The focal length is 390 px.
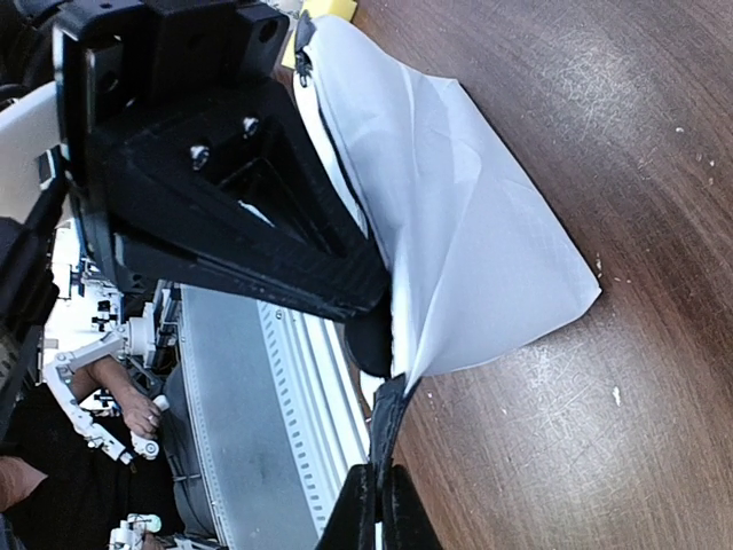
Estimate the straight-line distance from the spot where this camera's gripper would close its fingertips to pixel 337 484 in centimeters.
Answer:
24.9

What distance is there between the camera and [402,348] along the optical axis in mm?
100

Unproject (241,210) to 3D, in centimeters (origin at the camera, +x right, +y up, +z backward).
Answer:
(-3.1, 1.5, -8.8)

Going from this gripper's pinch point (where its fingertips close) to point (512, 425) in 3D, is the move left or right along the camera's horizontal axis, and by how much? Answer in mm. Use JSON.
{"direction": "right", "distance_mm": 74}

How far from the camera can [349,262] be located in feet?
0.342

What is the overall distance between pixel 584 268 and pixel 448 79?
14.5cm

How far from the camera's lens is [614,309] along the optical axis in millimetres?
154

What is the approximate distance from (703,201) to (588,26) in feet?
0.368

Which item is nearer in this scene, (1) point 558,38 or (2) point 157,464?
(1) point 558,38

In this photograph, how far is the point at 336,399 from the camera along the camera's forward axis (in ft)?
1.030

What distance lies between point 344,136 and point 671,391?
0.550ft

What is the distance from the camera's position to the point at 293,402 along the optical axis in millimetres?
365

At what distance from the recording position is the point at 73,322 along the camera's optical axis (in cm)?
282.7

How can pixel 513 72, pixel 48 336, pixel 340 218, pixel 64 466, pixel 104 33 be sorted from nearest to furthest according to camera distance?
pixel 104 33 < pixel 340 218 < pixel 513 72 < pixel 64 466 < pixel 48 336

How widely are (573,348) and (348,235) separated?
0.129 m

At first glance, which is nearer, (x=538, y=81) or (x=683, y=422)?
(x=683, y=422)

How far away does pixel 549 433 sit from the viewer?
0.568 feet

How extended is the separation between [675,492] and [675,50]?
0.670 feet

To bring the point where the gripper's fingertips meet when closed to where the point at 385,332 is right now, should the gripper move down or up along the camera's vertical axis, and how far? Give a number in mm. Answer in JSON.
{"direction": "up", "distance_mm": 38}

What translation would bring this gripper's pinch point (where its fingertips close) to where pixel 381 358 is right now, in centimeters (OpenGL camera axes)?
(0.1, 3.1, -1.5)

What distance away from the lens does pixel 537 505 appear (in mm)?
171

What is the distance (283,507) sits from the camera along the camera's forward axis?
380 millimetres

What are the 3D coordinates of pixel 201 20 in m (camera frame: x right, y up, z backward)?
(-0.043, 0.063, -0.077)

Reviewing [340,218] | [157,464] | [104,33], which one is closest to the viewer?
[104,33]

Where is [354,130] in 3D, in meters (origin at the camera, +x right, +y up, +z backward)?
(-0.006, 0.044, -0.116)

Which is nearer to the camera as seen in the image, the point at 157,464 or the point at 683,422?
the point at 683,422
